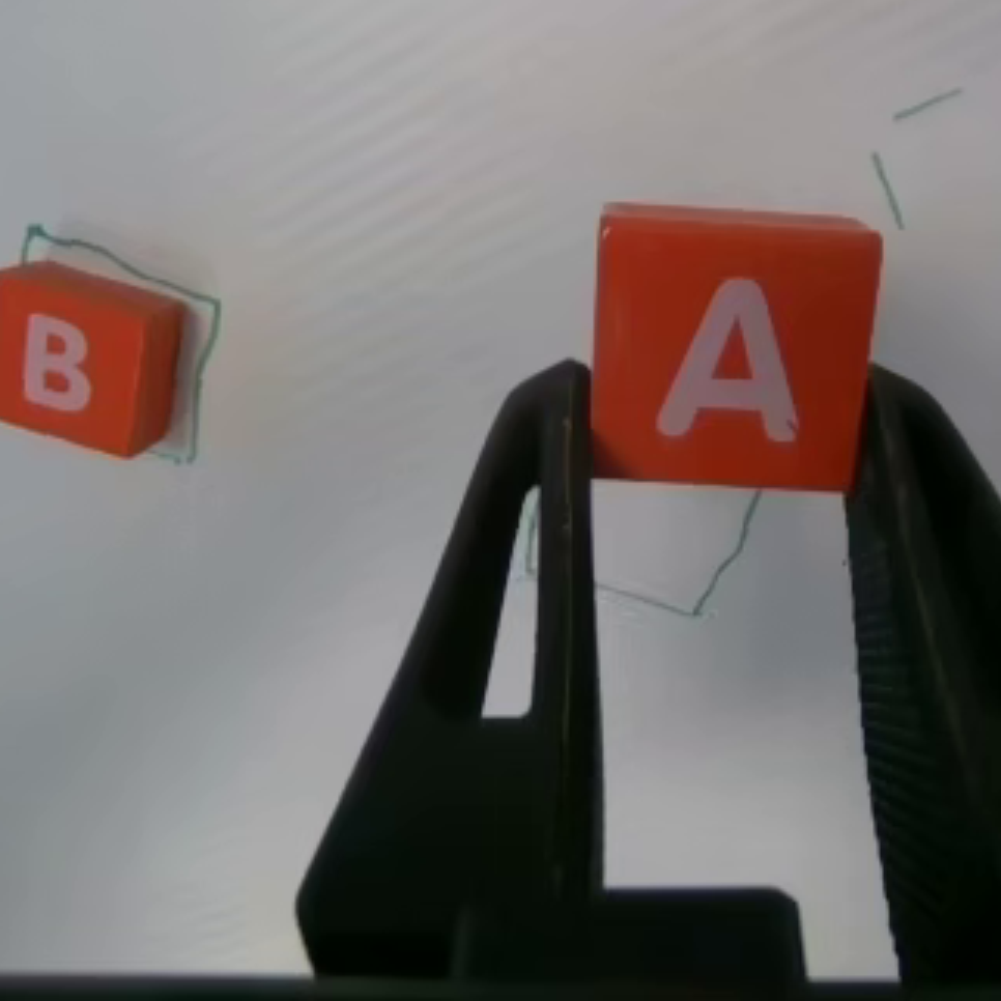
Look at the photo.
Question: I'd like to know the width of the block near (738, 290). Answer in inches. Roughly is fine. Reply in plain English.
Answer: The block near (738, 290) is approximately 1 in in width.

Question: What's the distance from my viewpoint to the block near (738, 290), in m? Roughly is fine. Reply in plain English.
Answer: The block near (738, 290) has a depth from the camera of 0.11 m.

